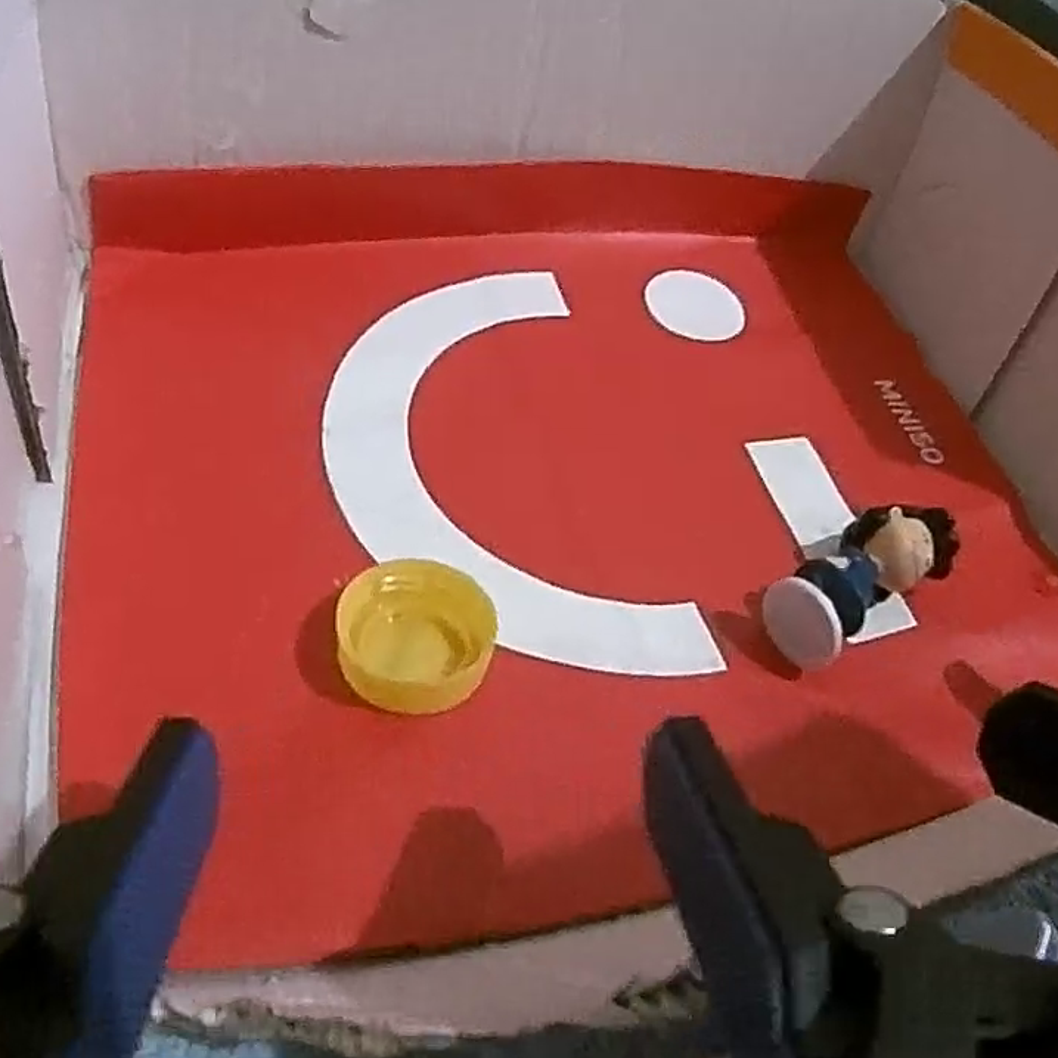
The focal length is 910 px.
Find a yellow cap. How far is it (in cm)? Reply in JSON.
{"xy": [412, 633], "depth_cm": 17.2}
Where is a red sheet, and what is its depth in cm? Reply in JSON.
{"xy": [279, 397], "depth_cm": 22.1}
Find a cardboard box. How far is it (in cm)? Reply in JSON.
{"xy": [576, 14], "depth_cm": 22.5}
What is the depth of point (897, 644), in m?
0.190
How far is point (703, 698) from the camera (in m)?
0.177
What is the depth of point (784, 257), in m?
0.287
